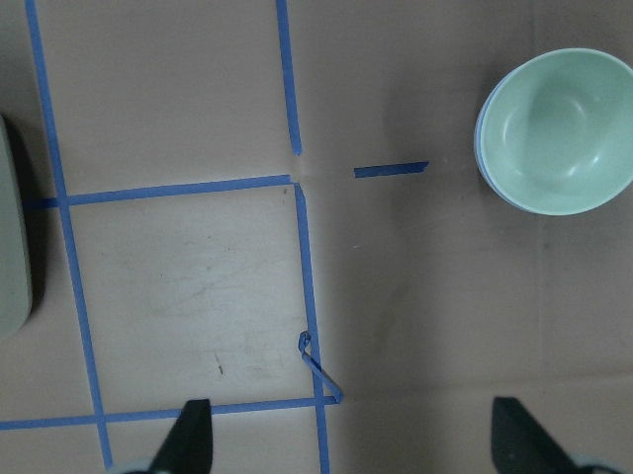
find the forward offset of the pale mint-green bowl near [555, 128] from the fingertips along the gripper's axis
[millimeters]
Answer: 289 mm
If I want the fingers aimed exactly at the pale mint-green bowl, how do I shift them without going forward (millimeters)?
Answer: Right 212 mm, up 133 mm
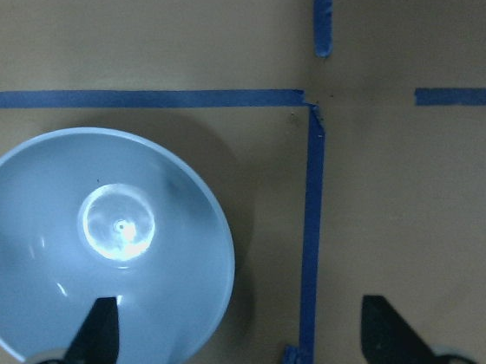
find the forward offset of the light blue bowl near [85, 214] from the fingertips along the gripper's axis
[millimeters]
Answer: 85 mm
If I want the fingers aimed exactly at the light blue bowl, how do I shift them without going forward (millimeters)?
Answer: Left 88 mm, up 14 mm
